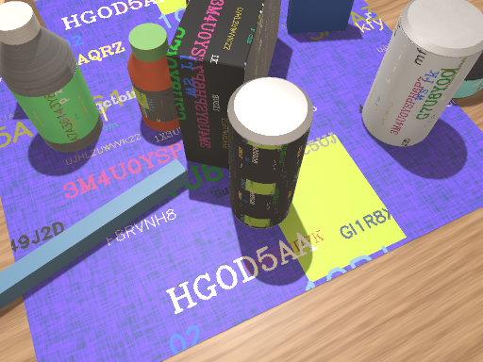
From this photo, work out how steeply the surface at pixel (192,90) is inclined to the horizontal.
Around 90°
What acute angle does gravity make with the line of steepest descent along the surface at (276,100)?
Around 90°
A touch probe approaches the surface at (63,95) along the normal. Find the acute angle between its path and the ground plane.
Around 0°
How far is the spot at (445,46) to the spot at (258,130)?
Around 6.2 inches
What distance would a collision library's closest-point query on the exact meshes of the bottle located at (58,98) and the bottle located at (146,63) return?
Around 1.5 inches
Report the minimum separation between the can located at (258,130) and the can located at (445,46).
Around 4.0 inches
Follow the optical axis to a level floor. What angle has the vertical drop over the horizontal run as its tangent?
Around 61°
